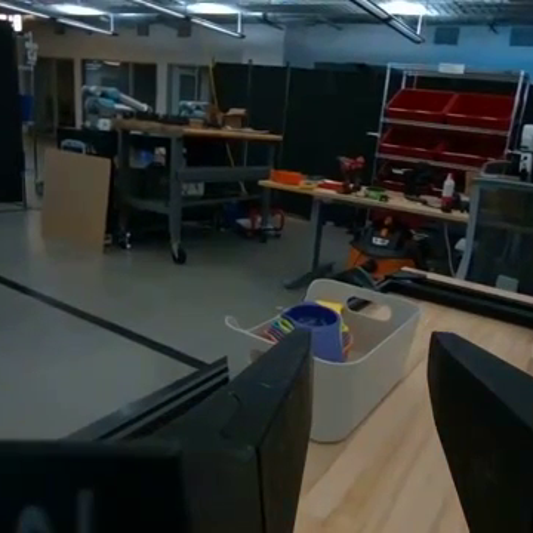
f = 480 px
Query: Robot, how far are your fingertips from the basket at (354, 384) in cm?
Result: 29.6 cm
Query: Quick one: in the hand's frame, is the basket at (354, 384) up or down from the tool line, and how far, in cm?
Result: down: 16.8 cm
